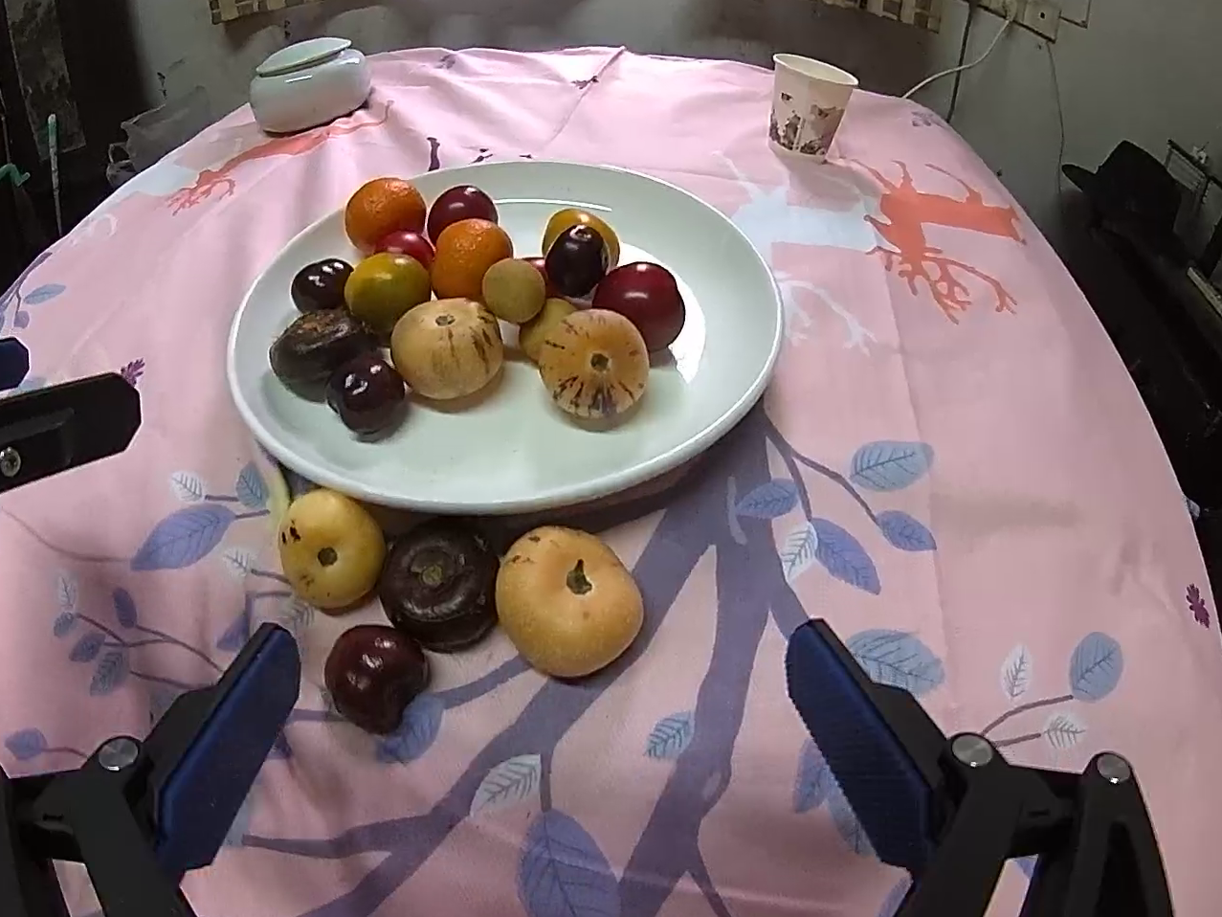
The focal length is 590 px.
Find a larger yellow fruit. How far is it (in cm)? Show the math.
Location: (569, 602)
Endpoints: (516, 539), (614, 661)
Span in the image = sqrt((614 - 516)^2 + (661 - 539)^2) = 156 px
True span: about 4.7 cm
Distance from the camera = focal length * true span / span in the image = 590 * 4.7 / 156 = 17.8 cm
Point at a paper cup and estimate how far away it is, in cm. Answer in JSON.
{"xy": [810, 109], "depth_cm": 37.2}
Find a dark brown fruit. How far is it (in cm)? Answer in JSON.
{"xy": [440, 585], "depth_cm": 18.0}
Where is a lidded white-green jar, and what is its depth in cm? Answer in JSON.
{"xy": [311, 85], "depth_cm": 48.3}
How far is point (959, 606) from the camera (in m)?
0.176
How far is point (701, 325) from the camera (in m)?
0.269
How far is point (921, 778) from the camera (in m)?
0.061
